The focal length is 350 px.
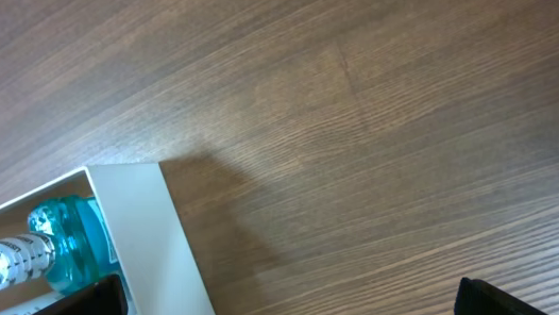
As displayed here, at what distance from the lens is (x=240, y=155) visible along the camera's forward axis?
14.42 inches

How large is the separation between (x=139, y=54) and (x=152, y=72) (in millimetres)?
27

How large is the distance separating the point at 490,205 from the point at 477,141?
0.060m

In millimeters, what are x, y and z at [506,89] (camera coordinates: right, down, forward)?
(204, -61, 298)

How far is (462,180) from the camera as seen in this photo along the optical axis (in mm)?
308

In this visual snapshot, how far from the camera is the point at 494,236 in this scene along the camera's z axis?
0.987 feet

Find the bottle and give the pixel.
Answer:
(54, 241)

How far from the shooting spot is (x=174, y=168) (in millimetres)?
387

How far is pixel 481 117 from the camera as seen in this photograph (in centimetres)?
30.3

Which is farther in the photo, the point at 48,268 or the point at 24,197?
the point at 24,197

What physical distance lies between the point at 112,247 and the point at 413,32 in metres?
0.330

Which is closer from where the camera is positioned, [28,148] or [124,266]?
[124,266]

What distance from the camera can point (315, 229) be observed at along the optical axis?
346 mm

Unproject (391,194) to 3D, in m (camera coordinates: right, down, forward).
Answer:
(0.108, 0.035, 0.325)

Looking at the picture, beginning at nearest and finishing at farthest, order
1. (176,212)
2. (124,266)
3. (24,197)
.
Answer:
(124,266) → (24,197) → (176,212)

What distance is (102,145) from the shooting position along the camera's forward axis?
0.412 metres

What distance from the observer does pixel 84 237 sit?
276 mm

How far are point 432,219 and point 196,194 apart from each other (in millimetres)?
244
